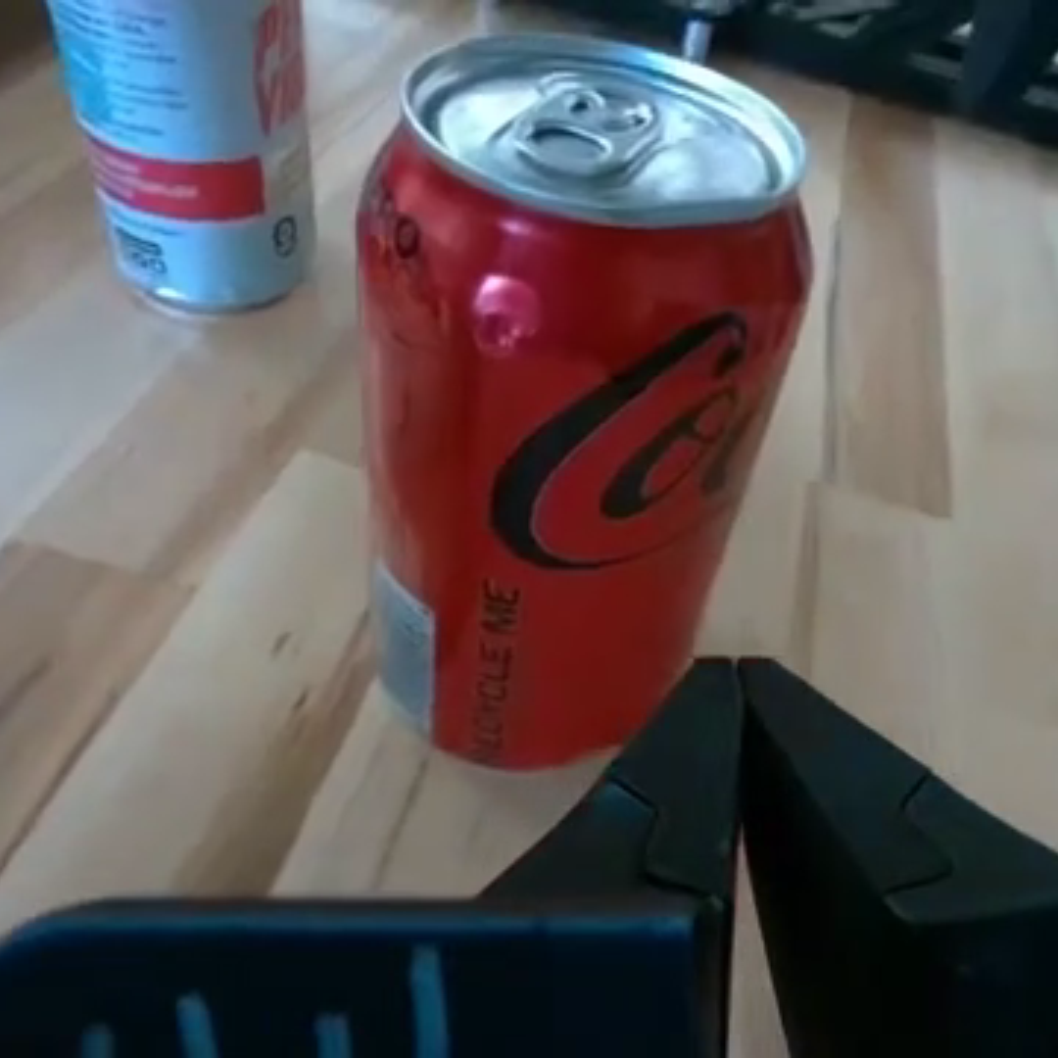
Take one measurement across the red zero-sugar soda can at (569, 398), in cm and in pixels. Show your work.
Real size ≈ 6.0 cm
Opposite edges: (365, 408), (776, 389)
Apparent size = √((776 − 365)² + (408 − 389)²) = 411 px
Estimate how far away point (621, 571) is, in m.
0.150
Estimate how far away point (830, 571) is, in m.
0.253
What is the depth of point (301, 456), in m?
0.243
